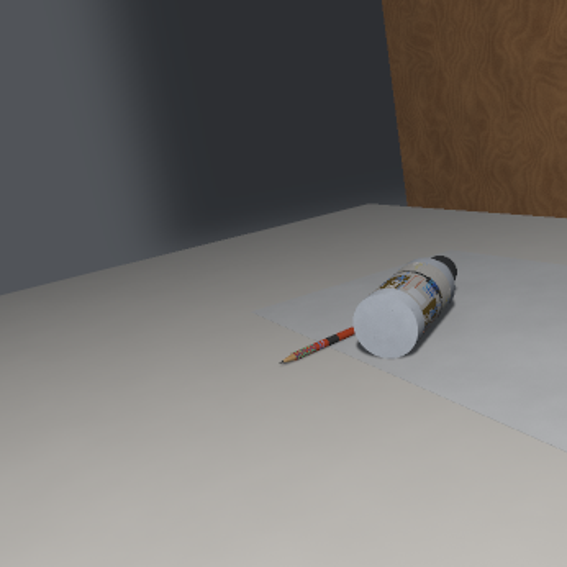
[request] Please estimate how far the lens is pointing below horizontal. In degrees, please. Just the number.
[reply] 14
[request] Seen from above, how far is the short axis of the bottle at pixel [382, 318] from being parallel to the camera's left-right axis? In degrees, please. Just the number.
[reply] 31
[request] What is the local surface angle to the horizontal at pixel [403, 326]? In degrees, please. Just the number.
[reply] 90
